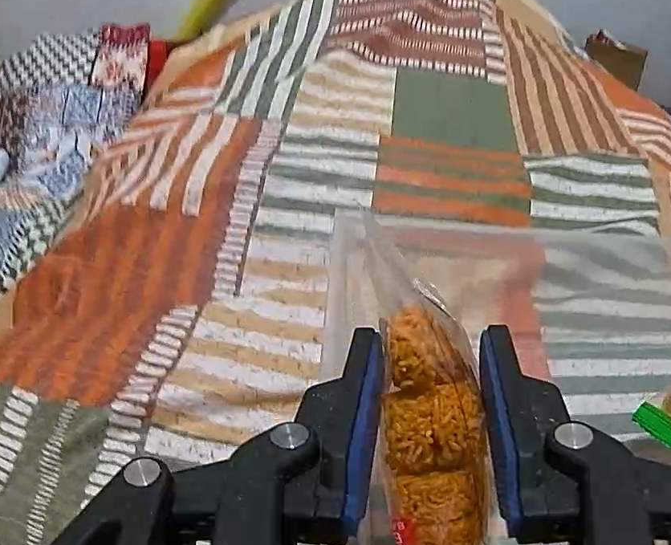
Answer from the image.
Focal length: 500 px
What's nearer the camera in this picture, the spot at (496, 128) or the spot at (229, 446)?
The spot at (229, 446)

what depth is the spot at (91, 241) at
~32.4 cm

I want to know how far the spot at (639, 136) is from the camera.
~40.0 cm

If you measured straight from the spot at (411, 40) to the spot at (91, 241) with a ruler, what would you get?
~36.0 cm

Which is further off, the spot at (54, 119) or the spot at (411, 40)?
The spot at (54, 119)

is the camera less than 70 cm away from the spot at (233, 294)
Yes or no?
Yes

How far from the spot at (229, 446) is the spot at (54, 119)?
~75.1 cm

